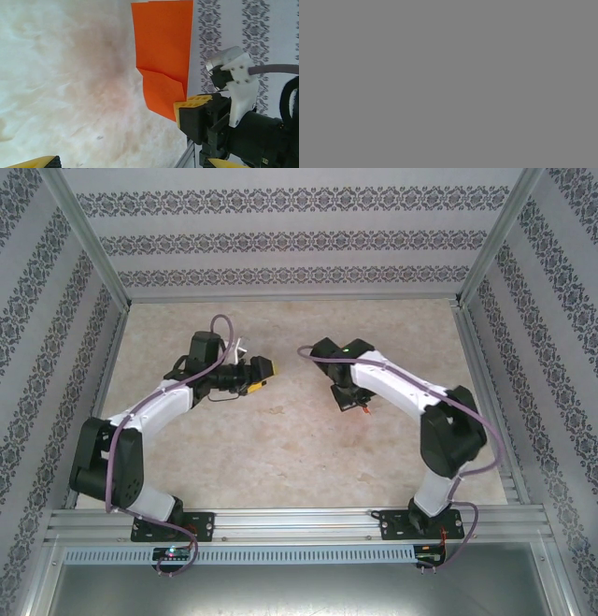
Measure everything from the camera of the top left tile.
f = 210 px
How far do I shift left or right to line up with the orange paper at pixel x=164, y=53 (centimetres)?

right: 4.6 centimetres

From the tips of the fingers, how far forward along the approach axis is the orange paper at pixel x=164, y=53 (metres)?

0.220 metres

